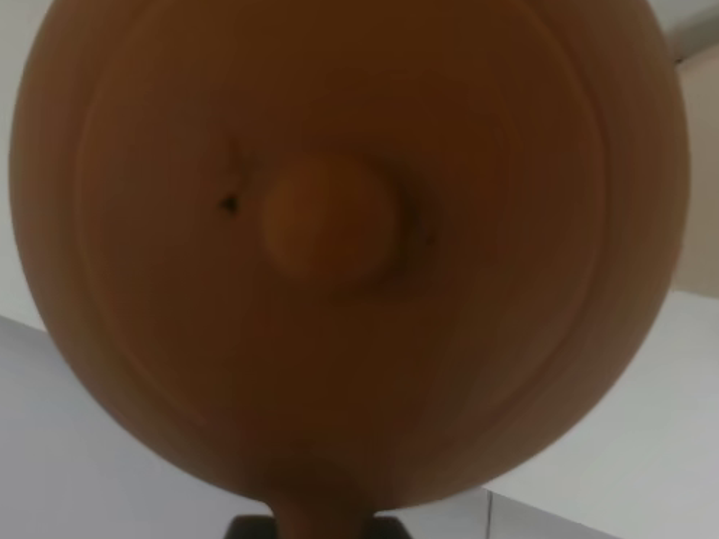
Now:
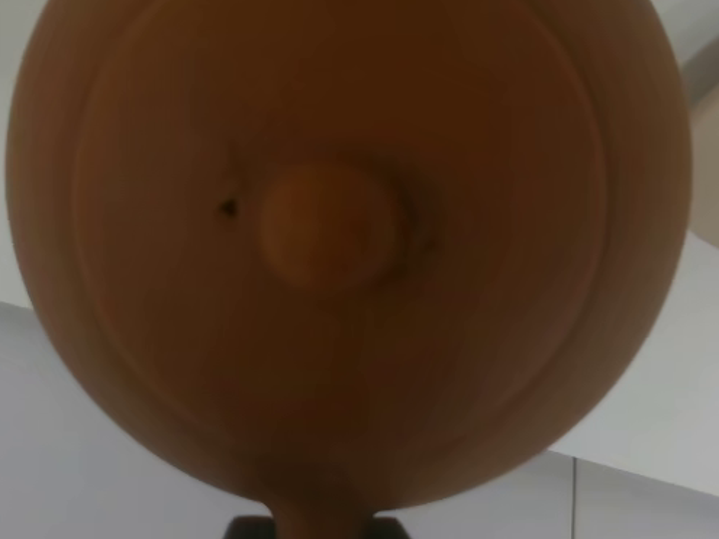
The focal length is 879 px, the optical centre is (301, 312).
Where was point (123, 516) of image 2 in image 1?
[14, 516]
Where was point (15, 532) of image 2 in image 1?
out of view
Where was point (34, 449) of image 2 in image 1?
out of view
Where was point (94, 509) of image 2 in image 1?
out of view
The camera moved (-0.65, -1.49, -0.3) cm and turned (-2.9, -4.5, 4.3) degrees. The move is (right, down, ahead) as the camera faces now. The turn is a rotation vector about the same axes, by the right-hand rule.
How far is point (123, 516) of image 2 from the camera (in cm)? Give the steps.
In image 1: (14, 516)
Lens distortion: small
Without the rotation = (14, 516) rotated by (2.9, 4.5, -4.3) degrees = (105, 483)
Disparity in y = 483 - 516 = -33 px
Pixels from centre = 483 - 312 = 171 px
Depth = (focal length * move down - pixels from centre * move ahead) / disparity = (879 * (-1.49) - 171 * (-0.3)) / (-33) = (-1309.71 - (-51.3)) / (-33) = -1258.41 / (-33) = 38.1 cm
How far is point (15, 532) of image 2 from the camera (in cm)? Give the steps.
In image 1: out of view, so can't triangulate
Estimated depth ≈ 37.4 cm
